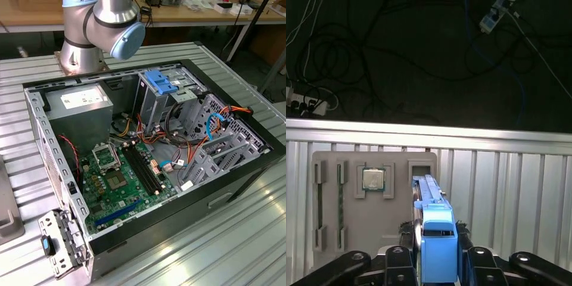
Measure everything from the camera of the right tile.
What's nearer the camera in this picture, the spot at column 412, row 115 or the tray seen at column 375, row 221?
Answer: tray seen at column 375, row 221
What's the distance from my viewpoint to the disk seen at column 427, row 188? Measure in cm. Leave out the unit.
Answer: 19
The spot at column 486, row 74 vs the spot at column 485, row 146: how much deeper into the scene is the first? Measure in cm. Leave out the unit.
Answer: 83
